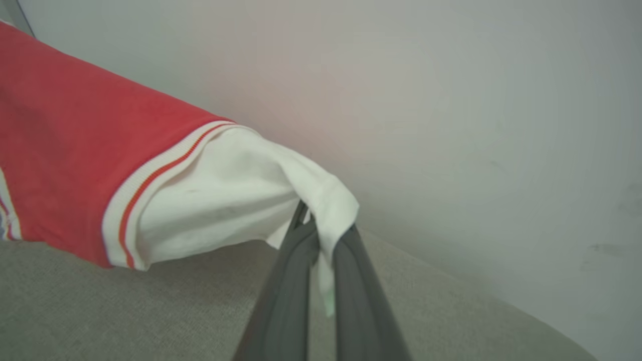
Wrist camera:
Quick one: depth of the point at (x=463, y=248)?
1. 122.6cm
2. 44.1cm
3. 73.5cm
2.
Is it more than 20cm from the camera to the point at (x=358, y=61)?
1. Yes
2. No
1.
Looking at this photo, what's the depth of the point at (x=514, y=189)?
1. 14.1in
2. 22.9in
1.
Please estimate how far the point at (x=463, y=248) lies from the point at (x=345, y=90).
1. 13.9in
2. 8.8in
1.
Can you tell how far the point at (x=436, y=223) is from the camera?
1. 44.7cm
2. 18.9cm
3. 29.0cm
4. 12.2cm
1.
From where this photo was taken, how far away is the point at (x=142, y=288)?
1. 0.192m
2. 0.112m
1.
